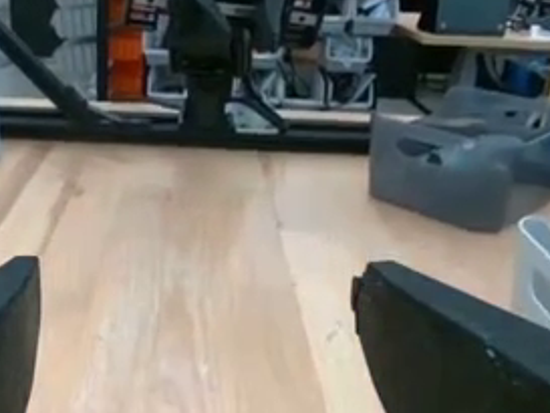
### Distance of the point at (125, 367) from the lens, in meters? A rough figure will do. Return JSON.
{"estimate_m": 0.37}

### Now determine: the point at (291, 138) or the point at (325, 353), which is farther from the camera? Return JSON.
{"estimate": "point at (291, 138)"}

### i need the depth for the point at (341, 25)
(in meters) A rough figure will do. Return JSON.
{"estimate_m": 2.34}

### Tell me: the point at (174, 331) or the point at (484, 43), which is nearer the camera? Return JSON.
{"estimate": "point at (174, 331)"}

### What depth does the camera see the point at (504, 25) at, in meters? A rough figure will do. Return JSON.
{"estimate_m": 2.33}

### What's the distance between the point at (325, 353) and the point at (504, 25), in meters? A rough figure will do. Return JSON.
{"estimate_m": 2.16}

